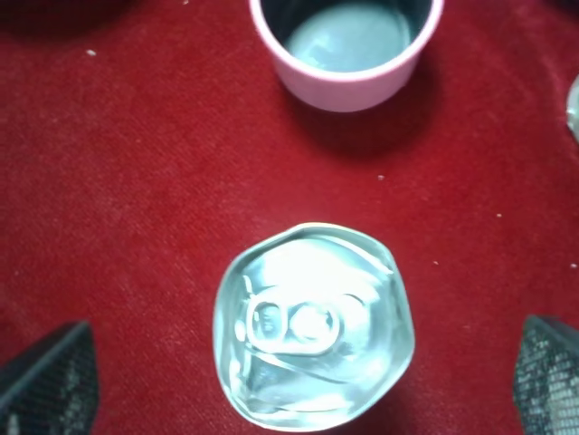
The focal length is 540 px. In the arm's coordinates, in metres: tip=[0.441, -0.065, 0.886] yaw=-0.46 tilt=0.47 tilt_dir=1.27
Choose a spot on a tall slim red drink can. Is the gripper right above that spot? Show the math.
Tall slim red drink can: at (312, 336)
Going straight down, the gripper lands at: (312, 346)
Gap right in the image ~ 0.000 m
Gap up in the image ~ 0.002 m
Image right, in the arm's axes = (cos(yaw), sin(yaw)) = (cos(-0.46), sin(-0.46)) = (0.896, -0.444)
Image up, in the arm's axes = (-sin(yaw), cos(yaw)) = (0.444, 0.896)
Move = gap right * image right + gap up * image up = 0.000 * (0.896, -0.444) + 0.002 * (0.444, 0.896) = (0.001, 0.002) m
Target = tip + move = (0.441, -0.065) + (0.001, 0.002) = (0.442, -0.063) m
Length of the move = sqrt(0.001**2 + 0.002**2) = 0.002 m
Lined up (within 0.02 m)? 0.002 < 0.02, so yes
